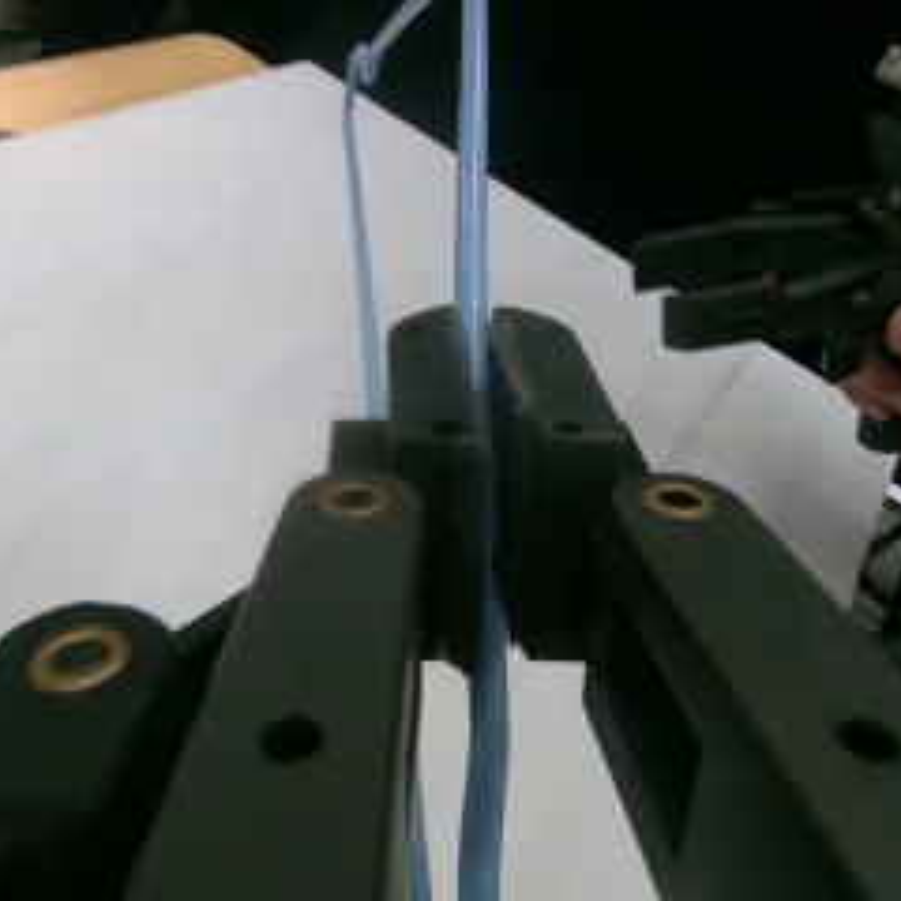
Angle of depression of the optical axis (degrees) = 43
